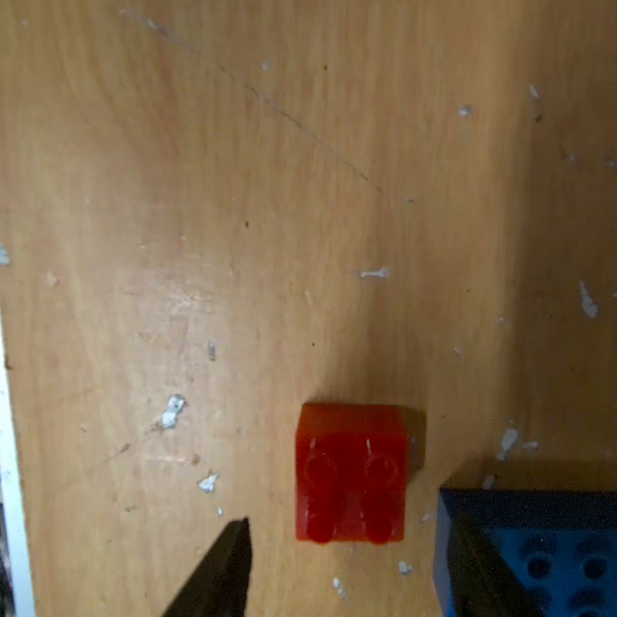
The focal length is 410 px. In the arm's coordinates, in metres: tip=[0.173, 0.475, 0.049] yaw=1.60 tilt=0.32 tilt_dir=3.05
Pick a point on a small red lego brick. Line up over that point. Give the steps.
Small red lego brick: at (350, 473)
Going straight down, the gripper lands at: (338, 489)
Gap right in the picture ≈ 0.003 m
Gap up in the picture ≈ 0.004 m
Picture right, in the arm's axes = (cos(yaw), sin(yaw)) = (cos(1.60), sin(1.60)) = (-0.029, 1.000)
Picture up, in the arm's axes = (-sin(yaw), cos(yaw)) = (-1.000, -0.029)
Move = gap right × picture right + gap up × picture up = 0.003 × (-0.029, 1.000) + 0.004 × (-1.000, -0.029) = (-0.004, 0.003) m
Goal = tip + move = (0.173, 0.475) + (-0.004, 0.003) = (0.169, 0.478) m
Distance to move = √((-0.004)² + 0.003²) = 0.005 m
Lined up before the move (within 0.02 m)? 0.005 < 0.02, so yes
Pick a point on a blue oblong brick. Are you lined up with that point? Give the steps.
Blue oblong brick: at (571, 559)
Going straight down, the gripper lands at: (338, 489)
Gap right in the picture ≈ 0.068 m
Gap up in the picture ≈ -0.022 m
Picture right, in the arm's axes = (cos(yaw), sin(yaw)) = (cos(1.60), sin(1.60)) = (-0.029, 1.000)
Picture up, in the arm's axes = (-sin(yaw), cos(yaw)) = (-1.000, -0.029)
Move = gap right × picture right + gap up × picture up = 0.068 × (-0.029, 1.000) + (-0.022) × (-1.000, -0.029) = (0.020, 0.069) m
Goal = tip + move = (0.173, 0.475) + (0.020, 0.069) = (0.193, 0.544) m
Distance to move = √(0.020² + 0.069²) = 0.072 m
Lined up (within 0.02 m)? 0.072 ≥ 0.02, so no
